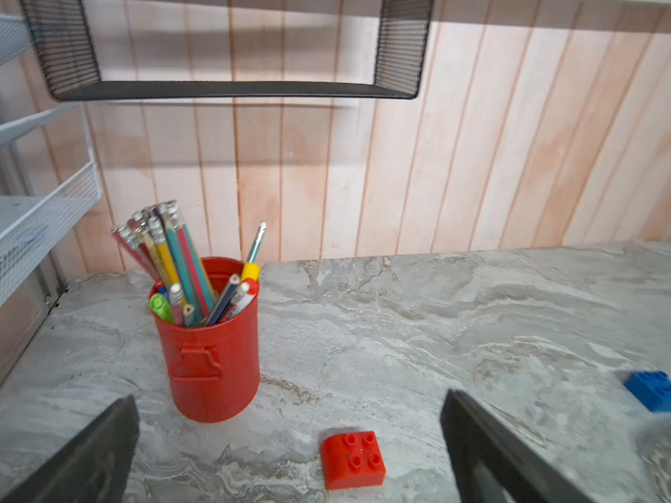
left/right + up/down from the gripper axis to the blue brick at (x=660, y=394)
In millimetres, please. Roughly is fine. Right by 362 mm, down by 185 mm.
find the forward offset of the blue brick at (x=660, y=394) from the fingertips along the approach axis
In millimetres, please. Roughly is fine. 143 mm.
